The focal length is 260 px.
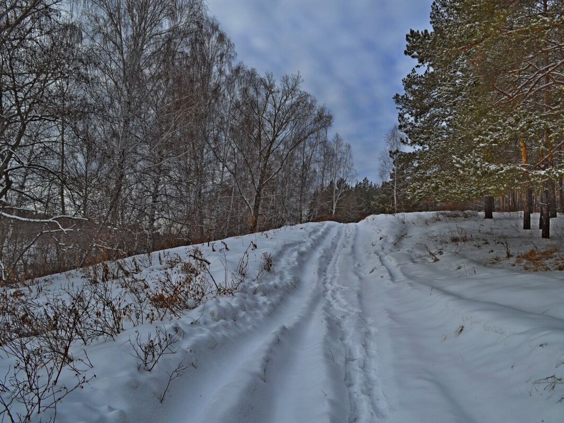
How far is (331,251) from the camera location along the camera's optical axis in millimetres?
10133

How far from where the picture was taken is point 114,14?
10000 mm

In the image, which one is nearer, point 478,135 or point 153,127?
point 478,135

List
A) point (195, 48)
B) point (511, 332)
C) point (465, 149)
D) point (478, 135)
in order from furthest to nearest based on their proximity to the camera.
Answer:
1. point (195, 48)
2. point (465, 149)
3. point (478, 135)
4. point (511, 332)

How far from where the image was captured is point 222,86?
53.1 feet

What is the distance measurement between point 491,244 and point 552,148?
317 cm

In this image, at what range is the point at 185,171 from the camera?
37.2 ft

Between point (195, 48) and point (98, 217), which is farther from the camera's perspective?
point (195, 48)

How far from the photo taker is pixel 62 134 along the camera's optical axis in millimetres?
8850

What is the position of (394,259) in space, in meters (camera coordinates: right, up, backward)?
(3.50, -1.49, -7.95)

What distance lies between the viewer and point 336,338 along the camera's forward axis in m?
3.59

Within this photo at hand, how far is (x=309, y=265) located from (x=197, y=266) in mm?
3241

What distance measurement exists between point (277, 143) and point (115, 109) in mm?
8506

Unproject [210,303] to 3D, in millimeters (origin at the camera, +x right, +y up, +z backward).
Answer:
(-1054, -1370, -3909)

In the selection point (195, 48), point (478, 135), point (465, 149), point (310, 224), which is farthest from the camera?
point (310, 224)

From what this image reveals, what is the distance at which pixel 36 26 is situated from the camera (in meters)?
7.05

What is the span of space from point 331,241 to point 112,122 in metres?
9.94

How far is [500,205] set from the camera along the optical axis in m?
32.6

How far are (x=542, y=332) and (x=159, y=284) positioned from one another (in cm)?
564

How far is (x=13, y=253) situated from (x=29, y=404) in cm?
897

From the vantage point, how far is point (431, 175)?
259 inches

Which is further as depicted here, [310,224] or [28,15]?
[310,224]

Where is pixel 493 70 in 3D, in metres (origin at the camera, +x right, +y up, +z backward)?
(4.68, 3.12, -5.56)
